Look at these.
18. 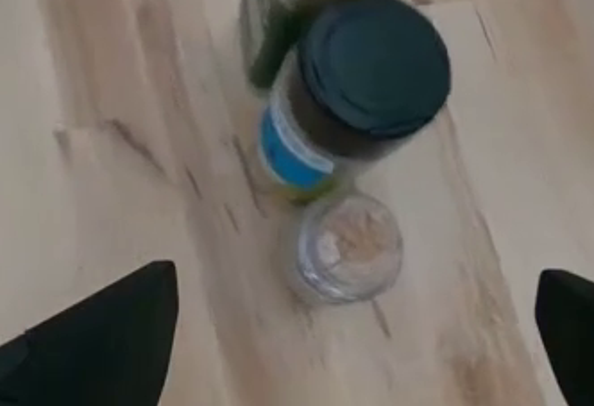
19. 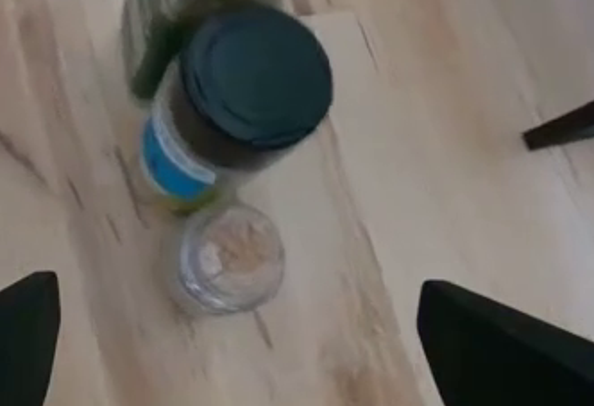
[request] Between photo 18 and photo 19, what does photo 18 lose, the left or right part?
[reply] right
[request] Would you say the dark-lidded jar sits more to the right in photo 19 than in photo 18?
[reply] no
